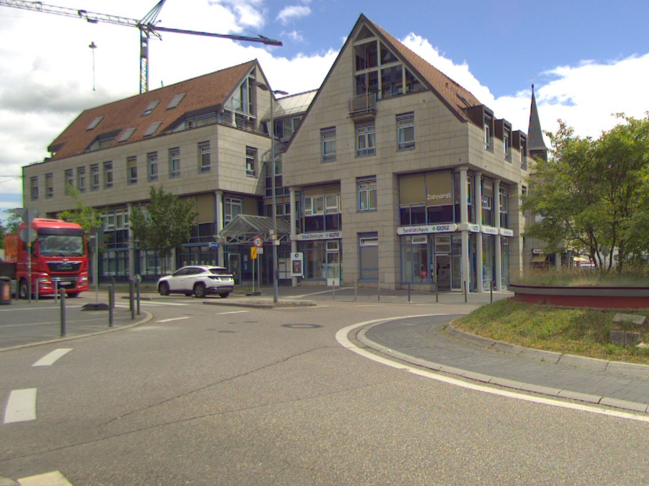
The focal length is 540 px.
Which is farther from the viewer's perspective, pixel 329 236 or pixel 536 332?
pixel 329 236

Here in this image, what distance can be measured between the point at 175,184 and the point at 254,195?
5.72 m

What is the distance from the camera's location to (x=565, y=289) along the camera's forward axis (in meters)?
10.4

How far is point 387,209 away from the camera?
32.6 m

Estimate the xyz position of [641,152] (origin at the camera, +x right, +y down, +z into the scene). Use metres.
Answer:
(6.17, -1.71, 10.07)

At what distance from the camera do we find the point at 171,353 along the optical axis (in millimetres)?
8735

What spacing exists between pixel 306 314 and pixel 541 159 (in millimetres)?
8099

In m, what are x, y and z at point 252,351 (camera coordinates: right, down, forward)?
(-1.21, 1.78, 9.30)

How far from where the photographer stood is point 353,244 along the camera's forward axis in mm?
34050

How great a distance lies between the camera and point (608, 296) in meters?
9.84

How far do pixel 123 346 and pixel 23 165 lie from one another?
50509 millimetres

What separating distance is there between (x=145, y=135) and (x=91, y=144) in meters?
10.7

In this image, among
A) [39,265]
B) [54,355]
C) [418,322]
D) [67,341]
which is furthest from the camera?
[39,265]

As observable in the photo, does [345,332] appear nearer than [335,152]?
Yes

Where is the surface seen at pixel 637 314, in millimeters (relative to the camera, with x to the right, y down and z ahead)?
(5378, 1170, 8809)

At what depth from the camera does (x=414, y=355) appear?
28.1ft

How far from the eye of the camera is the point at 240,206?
40873 mm

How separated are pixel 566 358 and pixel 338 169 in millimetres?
27494

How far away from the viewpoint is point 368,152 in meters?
33.5

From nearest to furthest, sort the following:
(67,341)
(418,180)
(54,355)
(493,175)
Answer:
(54,355), (67,341), (418,180), (493,175)

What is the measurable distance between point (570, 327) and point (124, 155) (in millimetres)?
41116

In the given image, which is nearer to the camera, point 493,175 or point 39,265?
point 39,265

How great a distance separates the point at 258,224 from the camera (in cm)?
3623
